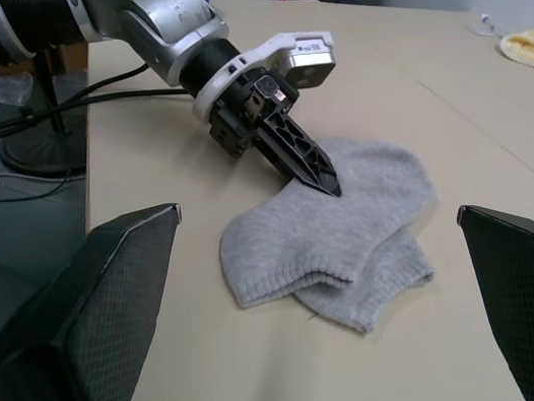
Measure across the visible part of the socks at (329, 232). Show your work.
Physical span ≈ 9.8 cm
Endpoints: (286, 185), (390, 300)
Span in pixels = √((390 − 286)² + (300 − 185)²) = 155 px
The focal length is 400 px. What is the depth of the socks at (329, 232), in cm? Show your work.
Distance = focal length × physical span ÷ span in pixels = 400 × 9.8 ÷ 155 = 25.3 cm
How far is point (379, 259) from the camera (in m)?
0.246
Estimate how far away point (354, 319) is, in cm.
21.2
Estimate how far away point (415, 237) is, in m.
0.277
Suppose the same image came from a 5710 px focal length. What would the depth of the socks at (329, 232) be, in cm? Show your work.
Distance = focal length × physical span ÷ span in pixels = 5710 × 9.8 ÷ 155 = 361.0 cm
